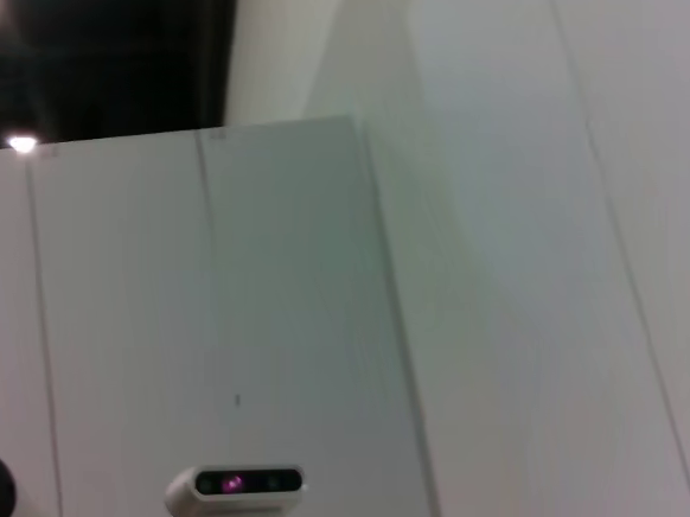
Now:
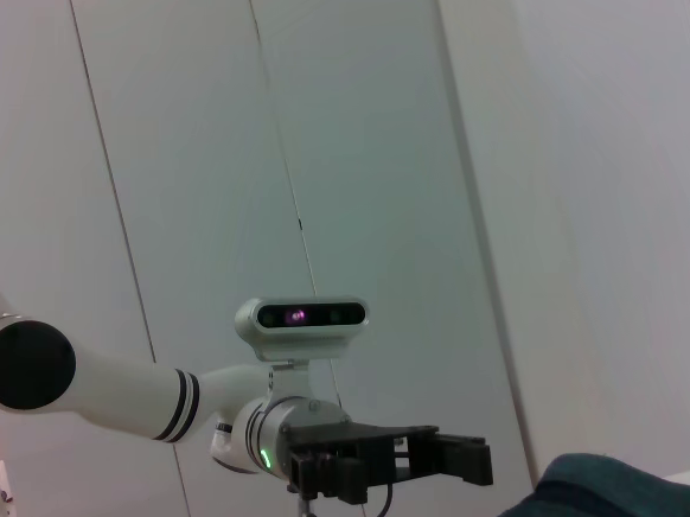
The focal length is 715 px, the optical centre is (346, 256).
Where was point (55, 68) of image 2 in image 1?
[3, 231]
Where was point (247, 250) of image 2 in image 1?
[176, 425]
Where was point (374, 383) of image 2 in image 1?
out of view
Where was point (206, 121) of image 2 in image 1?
[150, 291]
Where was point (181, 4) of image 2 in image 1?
[139, 182]
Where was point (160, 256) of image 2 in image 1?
[83, 427]
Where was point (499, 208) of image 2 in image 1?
[435, 391]
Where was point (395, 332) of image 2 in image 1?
out of view
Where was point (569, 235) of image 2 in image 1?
[504, 418]
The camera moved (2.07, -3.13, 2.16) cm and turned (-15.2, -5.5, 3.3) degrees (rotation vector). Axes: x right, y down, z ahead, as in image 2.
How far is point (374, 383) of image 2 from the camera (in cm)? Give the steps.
Match in image 1: out of view, so can't triangulate
Depth by eye ~ 159.5 cm
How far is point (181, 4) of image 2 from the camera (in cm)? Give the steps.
Match in image 1: (139, 182)
Lens distortion: small
With the camera's turn undone = (139, 182) rotated by (15.2, 5.5, -3.3) degrees = (192, -5)
Shift in x = 192 - 181 = 11 px
Pixels from centre = 192 - 346 = -154 px
Depth = (focal length * move right - pixels from centre * move ahead) / shift = (715 * 2.07 - (-154) * 2.16) / 11 = (1480.05 - (-332.64)) / 11 = 1812.69 / 11 = 164.8 cm
